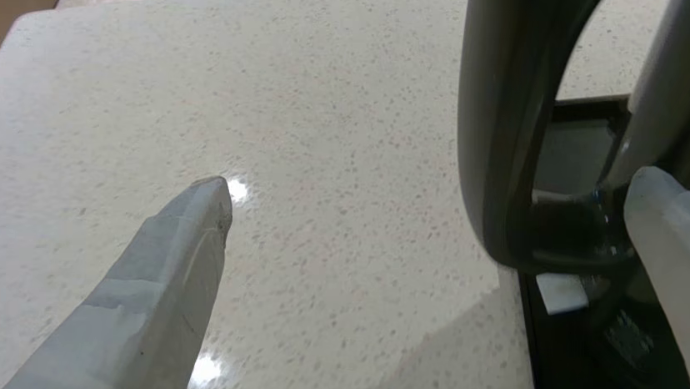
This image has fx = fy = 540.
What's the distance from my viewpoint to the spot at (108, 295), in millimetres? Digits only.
103
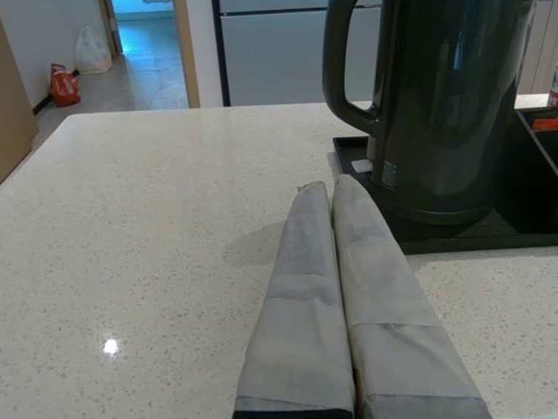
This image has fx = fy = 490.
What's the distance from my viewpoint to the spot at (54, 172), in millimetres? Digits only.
644
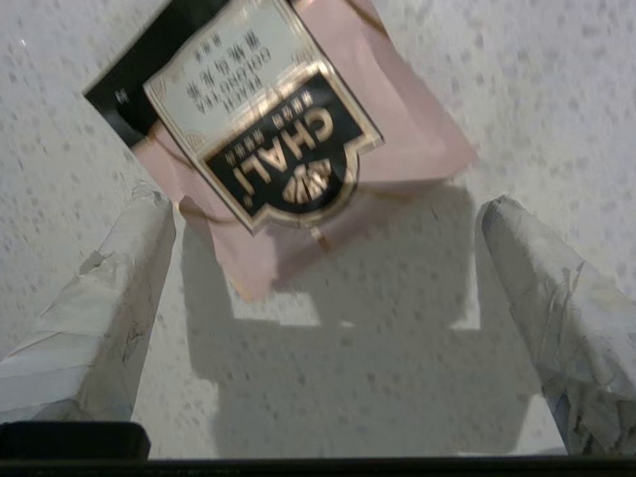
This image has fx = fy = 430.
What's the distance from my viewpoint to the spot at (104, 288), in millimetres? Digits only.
83
